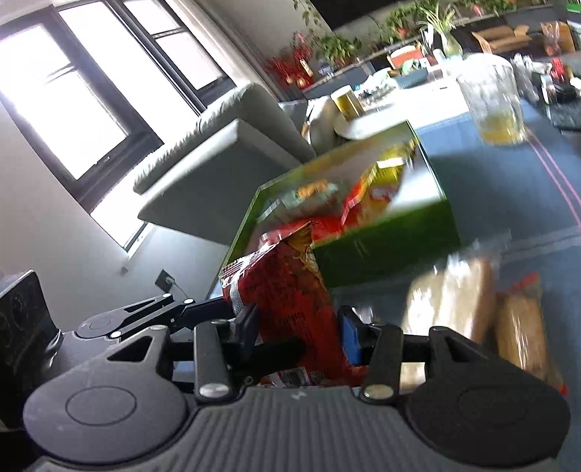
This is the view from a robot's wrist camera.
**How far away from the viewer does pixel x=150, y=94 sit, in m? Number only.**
1.546

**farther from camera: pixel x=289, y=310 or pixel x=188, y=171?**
pixel x=188, y=171

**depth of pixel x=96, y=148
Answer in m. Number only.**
1.163

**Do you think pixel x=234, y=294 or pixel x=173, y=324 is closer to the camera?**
pixel x=234, y=294

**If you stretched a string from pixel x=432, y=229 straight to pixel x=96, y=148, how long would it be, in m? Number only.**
1.552

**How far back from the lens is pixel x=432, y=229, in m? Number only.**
0.227

